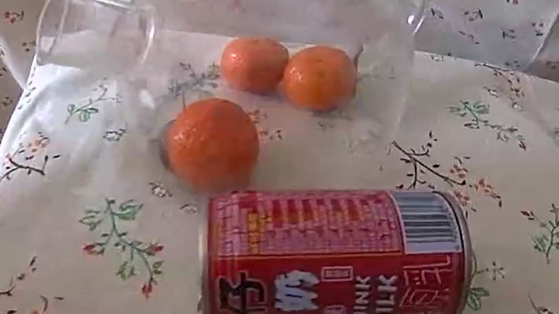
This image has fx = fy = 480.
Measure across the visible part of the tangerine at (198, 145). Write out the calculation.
Physical span ≈ 4.3 cm
Opposite edges: (162, 145), (258, 145)
Span in the image = 258 - 162 = 96 px
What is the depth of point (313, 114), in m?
0.258
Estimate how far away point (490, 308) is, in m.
0.192
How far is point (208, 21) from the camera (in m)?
0.171
